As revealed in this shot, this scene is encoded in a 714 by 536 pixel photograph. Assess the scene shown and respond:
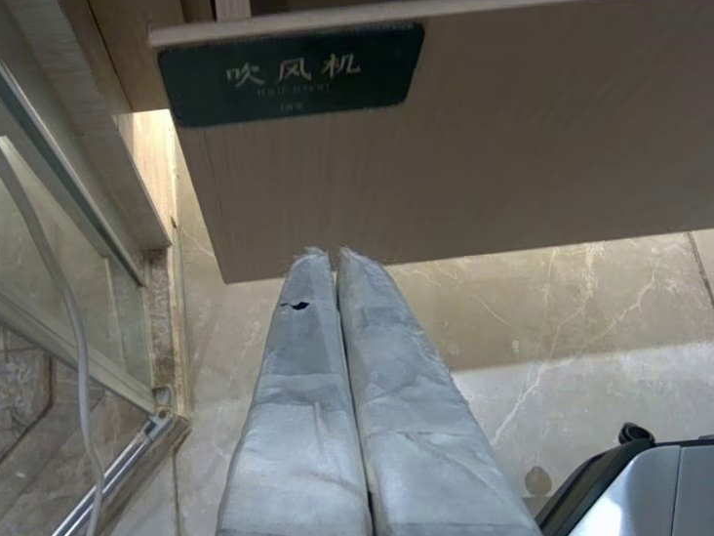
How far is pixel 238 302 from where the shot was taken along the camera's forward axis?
0.593 meters

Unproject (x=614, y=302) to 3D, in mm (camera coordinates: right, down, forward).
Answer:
(244, 34, 640)

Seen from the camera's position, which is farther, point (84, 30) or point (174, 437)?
point (174, 437)

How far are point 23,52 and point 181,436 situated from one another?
34.3cm

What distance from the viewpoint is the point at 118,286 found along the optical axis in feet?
1.566

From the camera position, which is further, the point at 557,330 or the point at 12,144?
the point at 557,330

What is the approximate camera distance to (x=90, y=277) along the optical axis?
0.397 m

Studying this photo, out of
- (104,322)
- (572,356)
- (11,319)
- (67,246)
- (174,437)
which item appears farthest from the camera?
(572,356)

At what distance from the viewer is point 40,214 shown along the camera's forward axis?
321mm

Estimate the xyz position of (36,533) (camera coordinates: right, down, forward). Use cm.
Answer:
(-26.0, 21.5, 46.9)

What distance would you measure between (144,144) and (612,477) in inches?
15.45

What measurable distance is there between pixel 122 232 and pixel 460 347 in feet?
1.069

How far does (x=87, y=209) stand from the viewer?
407 millimetres

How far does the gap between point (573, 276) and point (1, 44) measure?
1.756ft

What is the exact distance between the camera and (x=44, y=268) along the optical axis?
12.31 inches

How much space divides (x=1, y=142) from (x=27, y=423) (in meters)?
0.318

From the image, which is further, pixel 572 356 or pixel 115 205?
pixel 572 356

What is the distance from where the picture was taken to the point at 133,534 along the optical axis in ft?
1.644

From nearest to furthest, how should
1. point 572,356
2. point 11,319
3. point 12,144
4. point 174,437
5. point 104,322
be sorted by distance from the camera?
point 11,319 < point 12,144 < point 104,322 < point 174,437 < point 572,356

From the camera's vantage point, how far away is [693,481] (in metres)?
0.370

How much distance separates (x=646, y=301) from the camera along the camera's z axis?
0.643m

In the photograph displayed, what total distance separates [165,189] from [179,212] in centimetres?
5.5

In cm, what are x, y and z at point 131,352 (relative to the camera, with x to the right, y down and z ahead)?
(-18.0, 6.7, 47.9)
